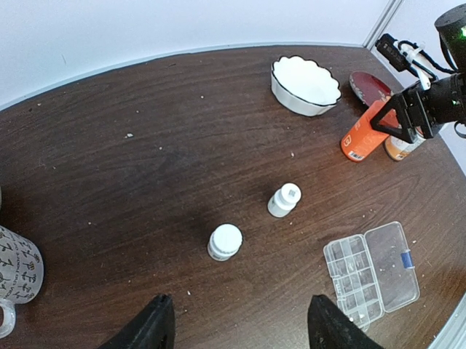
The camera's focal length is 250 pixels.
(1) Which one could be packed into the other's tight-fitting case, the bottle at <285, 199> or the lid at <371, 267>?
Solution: the bottle
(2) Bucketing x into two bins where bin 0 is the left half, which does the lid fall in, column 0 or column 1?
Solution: column 1
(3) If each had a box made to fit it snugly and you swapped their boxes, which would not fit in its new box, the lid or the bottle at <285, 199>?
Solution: the lid
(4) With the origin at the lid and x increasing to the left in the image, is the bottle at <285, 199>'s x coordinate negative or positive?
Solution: positive
